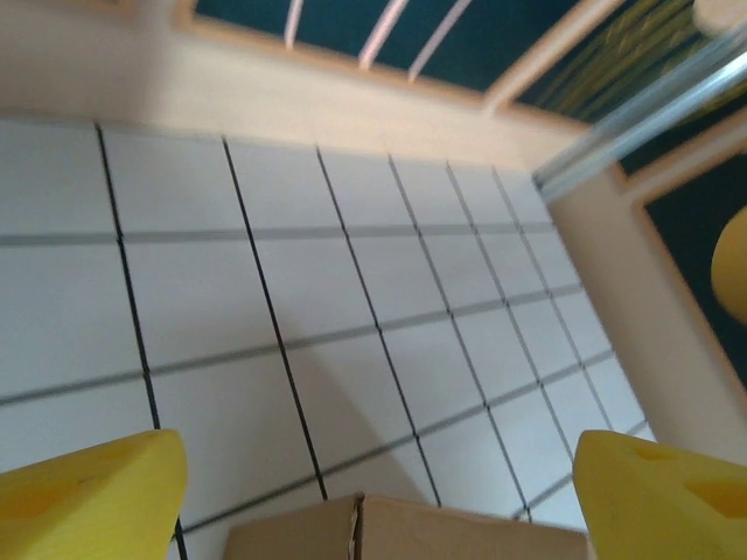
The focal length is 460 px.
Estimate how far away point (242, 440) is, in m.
0.317
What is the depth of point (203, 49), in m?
0.323
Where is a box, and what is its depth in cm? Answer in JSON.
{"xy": [356, 527], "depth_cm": 18.3}
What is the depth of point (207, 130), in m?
0.399
